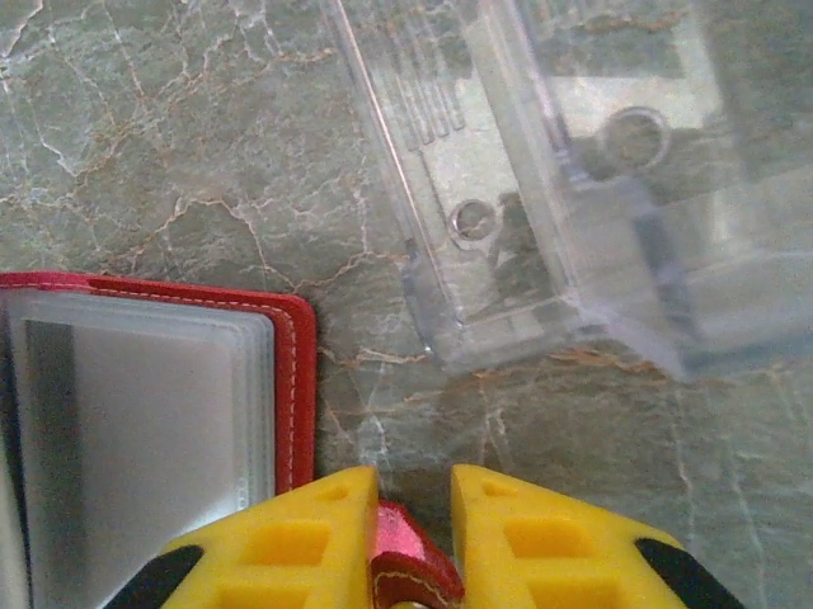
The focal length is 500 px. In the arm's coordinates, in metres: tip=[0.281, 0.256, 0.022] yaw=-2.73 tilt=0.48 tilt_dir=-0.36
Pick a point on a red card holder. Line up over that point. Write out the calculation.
Red card holder: at (292, 316)
Spot straight below the gripper: (422, 475)
Gap right in the image: about -0.026 m
Gap up in the image: about 0.031 m
Image right, in the arm's axes = (cos(yaw), sin(yaw)) = (cos(-2.73), sin(-2.73)) = (-0.916, -0.400)
Image up, in the arm's axes = (-sin(yaw), cos(yaw)) = (0.400, -0.916)
Move = gap right * image right + gap up * image up = -0.026 * (-0.916, -0.400) + 0.031 * (0.400, -0.916) = (0.036, -0.018) m
Target = tip + move = (0.281, 0.256) + (0.036, -0.018) = (0.317, 0.238) m
Length of the move = sqrt(0.036^2 + (-0.018)^2) = 0.040 m
Lined up already (within 0.02 m)? 0.040 >= 0.02, so no
